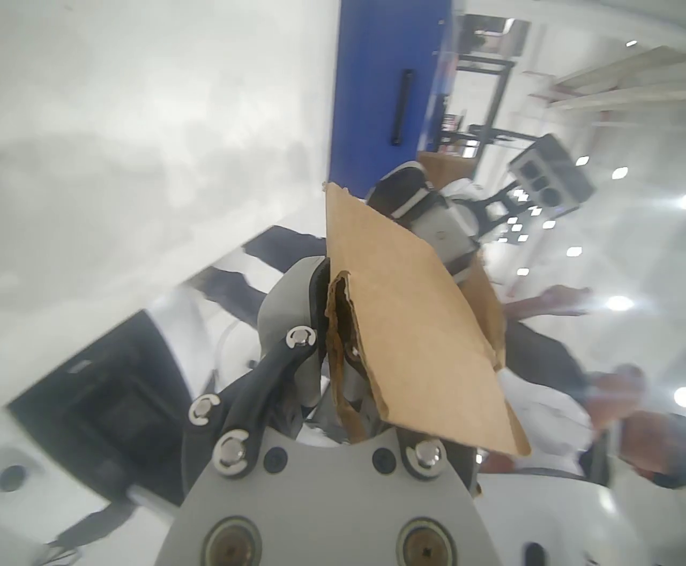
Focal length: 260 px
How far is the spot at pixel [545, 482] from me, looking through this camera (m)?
0.302 metres
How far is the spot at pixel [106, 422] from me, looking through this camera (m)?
0.558 metres
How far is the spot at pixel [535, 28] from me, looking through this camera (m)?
4.381 metres
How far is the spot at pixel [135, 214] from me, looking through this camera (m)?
0.217 metres
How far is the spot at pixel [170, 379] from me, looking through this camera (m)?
0.681 metres
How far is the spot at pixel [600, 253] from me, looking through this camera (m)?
4.709 metres
